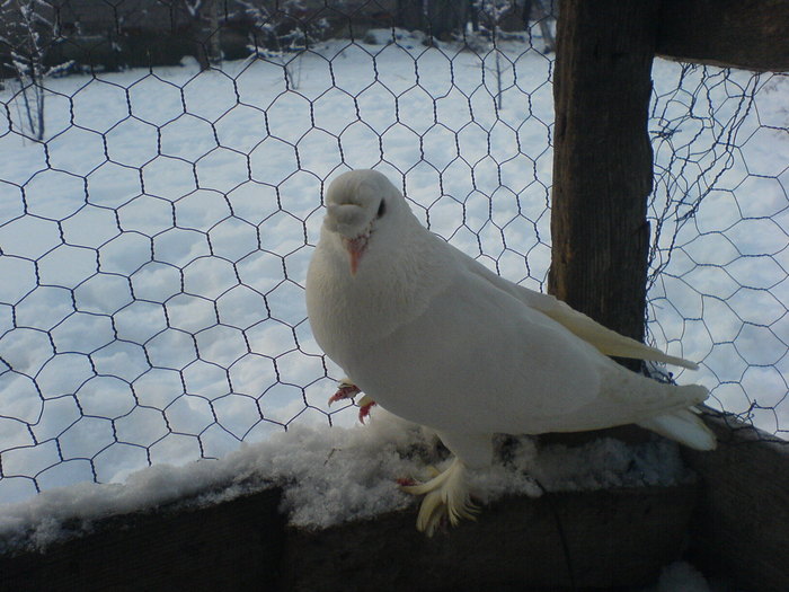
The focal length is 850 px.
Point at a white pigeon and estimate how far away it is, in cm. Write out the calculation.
Pixel: (469, 343)
Opposite edges: (313, 255), (712, 448)
Size in pixels = √((712 − 313)² + (448 − 255)²) = 443 px
Physical size ≈ 30.0 cm
Distance = focal length × physical size / size in pixels = 850 × 30.0 / 443 = 57.6 cm
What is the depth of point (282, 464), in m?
0.657
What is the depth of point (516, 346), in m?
0.584
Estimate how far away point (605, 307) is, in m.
0.688
